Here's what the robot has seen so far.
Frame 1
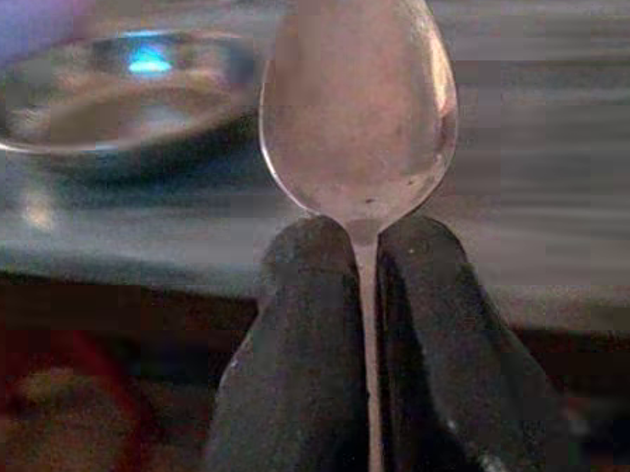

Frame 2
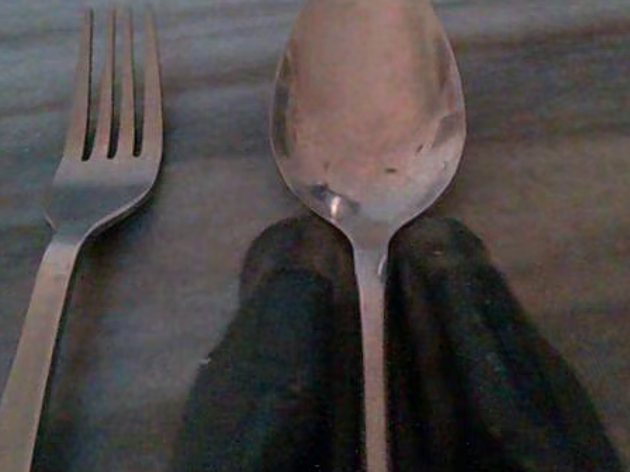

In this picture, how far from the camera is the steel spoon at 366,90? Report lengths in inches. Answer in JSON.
{"value_in": 4.6}

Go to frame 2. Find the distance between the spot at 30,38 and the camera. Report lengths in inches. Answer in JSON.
{"value_in": 6.3}

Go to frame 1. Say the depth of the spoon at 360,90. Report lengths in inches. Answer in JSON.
{"value_in": 4.8}

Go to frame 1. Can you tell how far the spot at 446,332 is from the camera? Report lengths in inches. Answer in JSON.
{"value_in": 2.6}

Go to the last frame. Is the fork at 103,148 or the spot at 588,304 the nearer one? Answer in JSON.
{"value": "spot at 588,304"}

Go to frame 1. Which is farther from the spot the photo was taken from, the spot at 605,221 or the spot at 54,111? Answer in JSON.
{"value": "spot at 54,111"}

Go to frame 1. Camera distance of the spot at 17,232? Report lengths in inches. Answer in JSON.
{"value_in": 9.8}

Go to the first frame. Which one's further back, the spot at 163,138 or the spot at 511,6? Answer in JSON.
{"value": "spot at 511,6"}

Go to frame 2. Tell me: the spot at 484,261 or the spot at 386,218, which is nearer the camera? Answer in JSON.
{"value": "spot at 484,261"}

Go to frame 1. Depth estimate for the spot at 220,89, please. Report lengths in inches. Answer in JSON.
{"value_in": 11.6}

